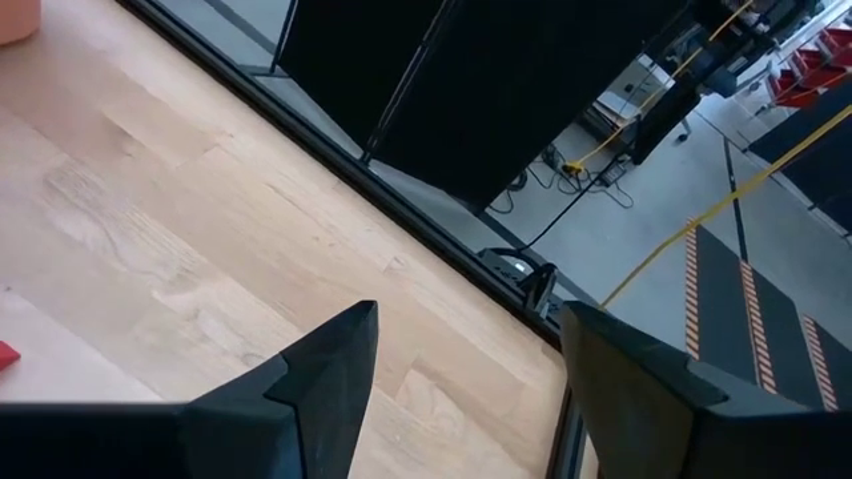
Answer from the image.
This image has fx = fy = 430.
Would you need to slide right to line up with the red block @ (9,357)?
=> nope
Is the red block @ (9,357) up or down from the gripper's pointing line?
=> down
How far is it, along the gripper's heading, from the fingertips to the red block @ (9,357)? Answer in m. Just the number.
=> 0.111
